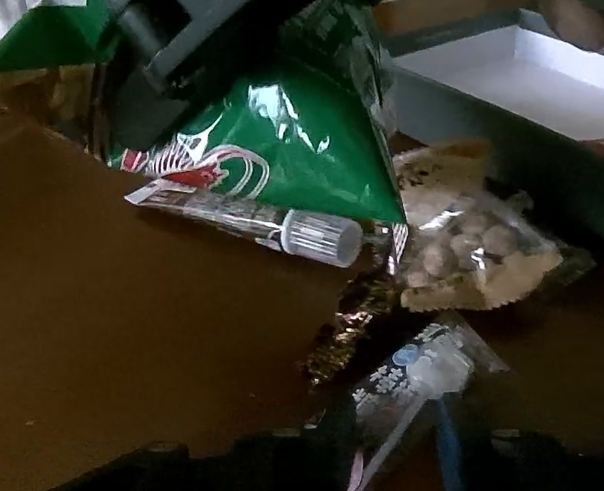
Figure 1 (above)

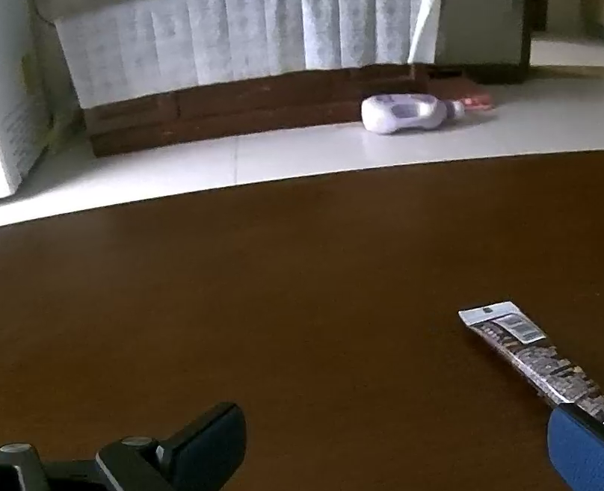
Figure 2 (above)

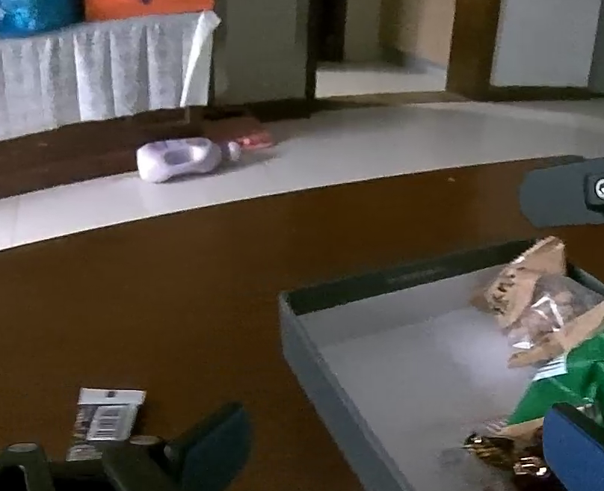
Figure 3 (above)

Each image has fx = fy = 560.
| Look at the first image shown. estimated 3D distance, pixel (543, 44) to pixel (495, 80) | 6.4 centimetres |
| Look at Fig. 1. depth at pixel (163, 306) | 19.7 centimetres |
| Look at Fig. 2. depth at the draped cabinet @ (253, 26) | 156.7 centimetres |
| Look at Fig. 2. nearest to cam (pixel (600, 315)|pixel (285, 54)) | pixel (600, 315) |
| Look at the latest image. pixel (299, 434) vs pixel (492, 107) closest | pixel (299, 434) |
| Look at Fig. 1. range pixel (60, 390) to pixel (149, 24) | 13.0 centimetres |
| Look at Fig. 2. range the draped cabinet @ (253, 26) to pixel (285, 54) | 13.3 centimetres |
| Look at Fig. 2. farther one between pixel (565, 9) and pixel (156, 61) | pixel (565, 9) |
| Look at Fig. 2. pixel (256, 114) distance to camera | 174.3 centimetres |
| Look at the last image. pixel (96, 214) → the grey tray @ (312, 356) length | 136.8 centimetres |
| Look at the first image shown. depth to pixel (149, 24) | 9.3 centimetres |
